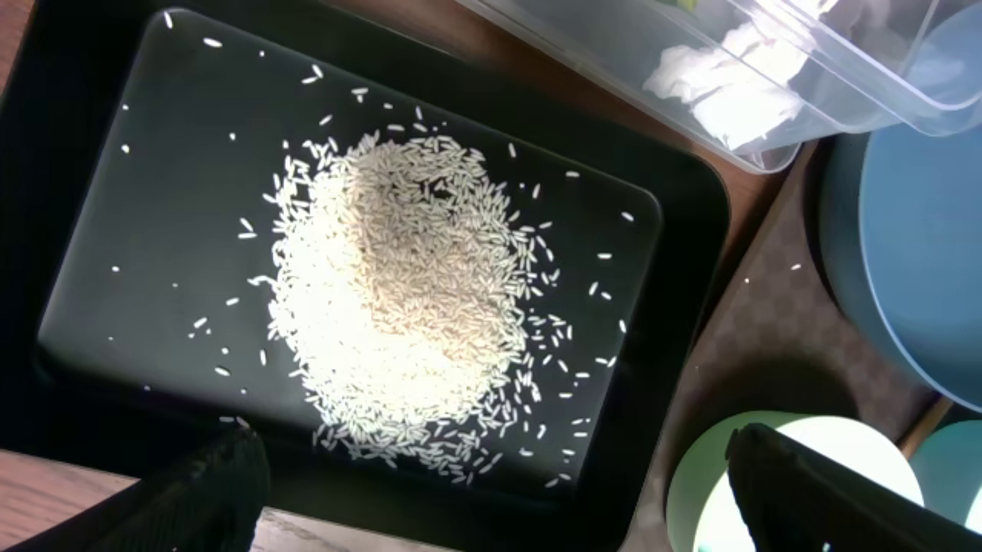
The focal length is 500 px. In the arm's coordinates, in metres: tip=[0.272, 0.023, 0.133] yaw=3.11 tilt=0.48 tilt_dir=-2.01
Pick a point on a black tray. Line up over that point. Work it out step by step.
Black tray: pixel (89, 422)
Spot straight below the gripper: (432, 344)
Gap right in the image: about -0.139 m
Gap up in the image: about -0.027 m
Image right, in the arm's axes = (cos(yaw), sin(yaw)) = (cos(3.11), sin(3.11)) = (-1.000, 0.032)
Image up, in the arm's axes = (-sin(yaw), cos(yaw)) = (-0.032, -1.000)
Move = gap right * image right + gap up * image up = -0.139 * (-1.000, 0.032) + (-0.027) * (-0.032, -1.000) = (0.140, 0.023) m
Goal = tip + move = (0.272, 0.023) + (0.140, 0.023) = (0.412, 0.046) m
Distance to move = sqrt(0.140^2 + 0.023^2) = 0.142 m
Lined up before the move (within 0.02 m)? 0.142 >= 0.02, so no
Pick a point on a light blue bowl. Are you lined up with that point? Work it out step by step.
Light blue bowl: pixel (901, 190)
Spot straight below the gripper: (432, 344)
Gap right in the image: about 0.259 m
Gap up in the image: about 0.081 m
Image right, in the arm's axes = (cos(yaw), sin(yaw)) = (cos(3.11), sin(3.11)) = (-1.000, 0.032)
Image up, in the arm's axes = (-sin(yaw), cos(yaw)) = (-0.032, -1.000)
Move = gap right * image right + gap up * image up = 0.259 * (-1.000, 0.032) + 0.081 * (-0.032, -1.000) = (-0.262, -0.073) m
Goal = tip + move = (0.272, 0.023) + (-0.262, -0.073) = (0.010, -0.050) m
Distance to move = sqrt((-0.262)^2 + (-0.073)^2) = 0.272 m
Lined up (within 0.02 m)? 0.272 >= 0.02, so no
